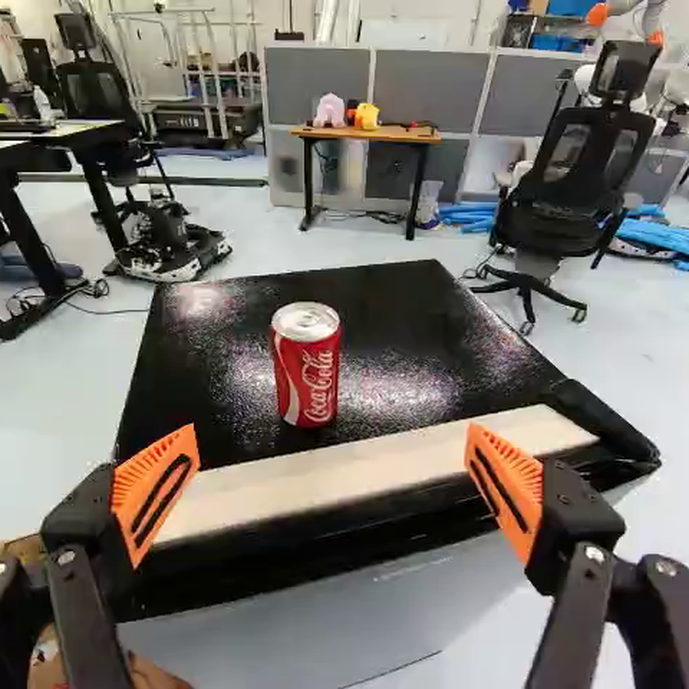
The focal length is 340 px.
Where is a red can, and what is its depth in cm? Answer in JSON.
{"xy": [307, 376], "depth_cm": 27.7}
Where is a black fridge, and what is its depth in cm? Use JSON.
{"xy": [415, 352], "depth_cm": 41.0}
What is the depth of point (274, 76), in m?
2.640
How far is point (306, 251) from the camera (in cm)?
250.4
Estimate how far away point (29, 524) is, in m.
1.007
